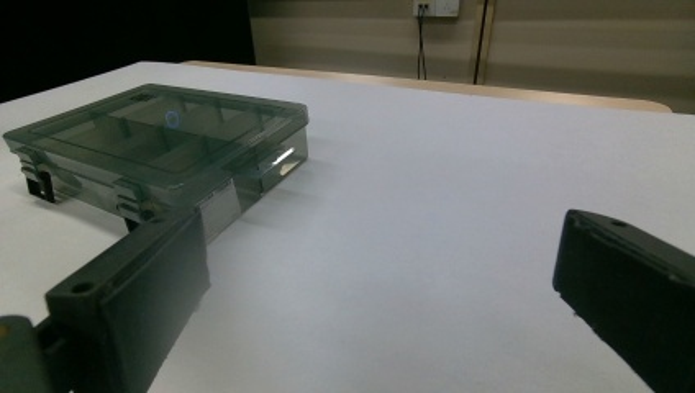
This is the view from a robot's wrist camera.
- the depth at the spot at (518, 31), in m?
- Estimated at 1.327 m.
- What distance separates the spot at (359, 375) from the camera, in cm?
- 14.7 cm, roughly.
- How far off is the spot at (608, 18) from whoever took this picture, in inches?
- Looks like 47.6 in.
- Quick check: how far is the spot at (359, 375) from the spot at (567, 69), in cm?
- Roughly 154.4 cm.
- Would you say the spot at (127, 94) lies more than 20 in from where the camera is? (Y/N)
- N
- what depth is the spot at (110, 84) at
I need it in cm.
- About 53.6 cm.
